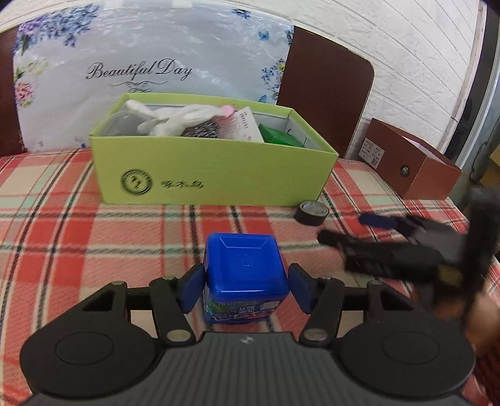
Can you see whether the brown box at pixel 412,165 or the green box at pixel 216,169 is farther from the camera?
The brown box
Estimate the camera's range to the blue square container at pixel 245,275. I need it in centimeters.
~13.5 cm
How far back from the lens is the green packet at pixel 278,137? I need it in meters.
~0.306 m
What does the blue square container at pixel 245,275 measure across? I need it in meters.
~0.049 m
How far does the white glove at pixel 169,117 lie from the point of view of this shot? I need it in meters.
~0.243 m
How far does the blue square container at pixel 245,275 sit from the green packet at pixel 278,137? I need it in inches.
~8.8 in
